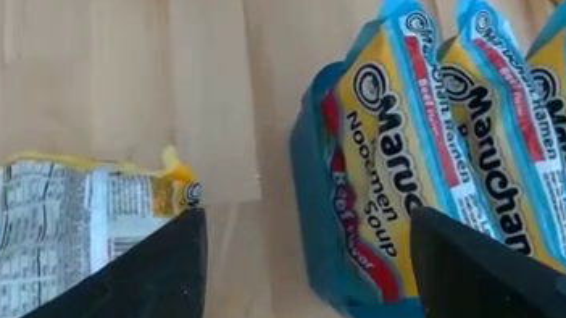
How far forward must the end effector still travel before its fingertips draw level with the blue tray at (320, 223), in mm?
142 mm
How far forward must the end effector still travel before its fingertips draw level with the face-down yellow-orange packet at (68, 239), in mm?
98 mm
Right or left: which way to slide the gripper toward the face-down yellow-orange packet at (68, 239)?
left
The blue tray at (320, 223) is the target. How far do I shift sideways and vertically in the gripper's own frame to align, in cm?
right: 1.6 cm / down: 8.2 cm
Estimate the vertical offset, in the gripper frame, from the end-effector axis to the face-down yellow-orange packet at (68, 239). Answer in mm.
down: 64 mm
